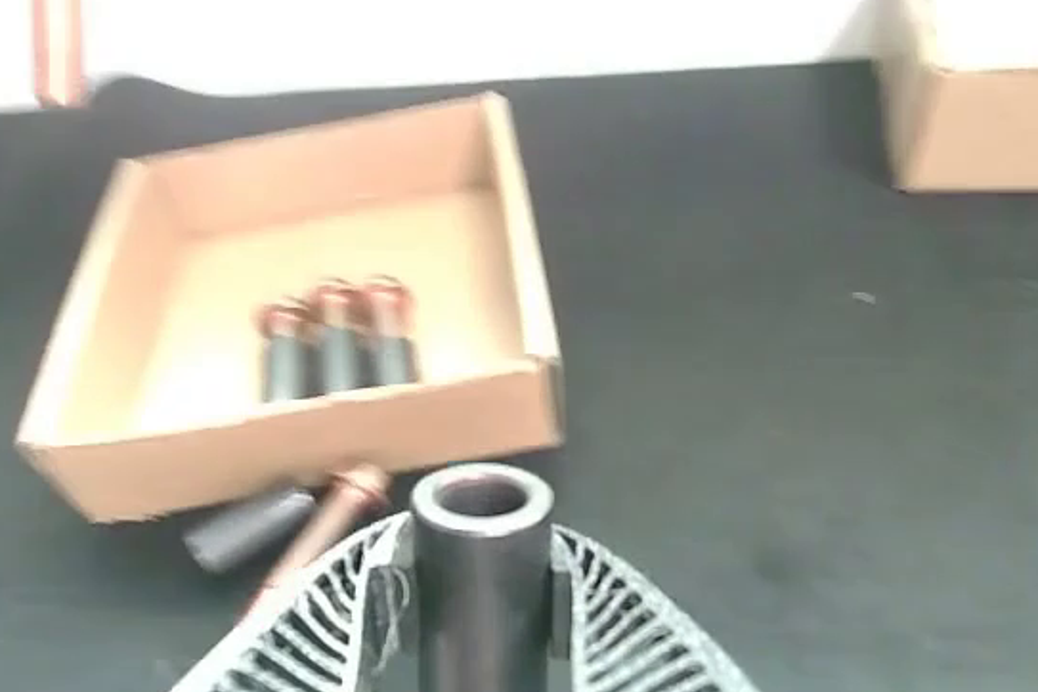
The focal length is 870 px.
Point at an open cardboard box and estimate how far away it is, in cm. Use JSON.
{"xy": [320, 436], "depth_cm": 25.5}
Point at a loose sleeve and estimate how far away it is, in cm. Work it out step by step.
Position in the image: (251, 526)
Edge pixels: (190, 552), (316, 506)
Size in the image = √((316 - 190)² + (552 - 506)²) = 134 px
Actual size ≈ 3.8 cm
Depth = focal length × actual size / size in the image = 870 × 3.8 / 134 = 24.7 cm
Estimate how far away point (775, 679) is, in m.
0.220
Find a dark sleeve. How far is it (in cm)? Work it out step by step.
Position in the image: (480, 616)
Edge pixels: (417, 605), (553, 605)
Size in the image = 553 - 417 = 136 px
Actual size ≈ 1.9 cm
Depth = focal length × actual size / size in the image = 870 × 1.9 / 136 = 12.2 cm
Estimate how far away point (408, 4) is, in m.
0.418
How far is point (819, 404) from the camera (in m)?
0.272
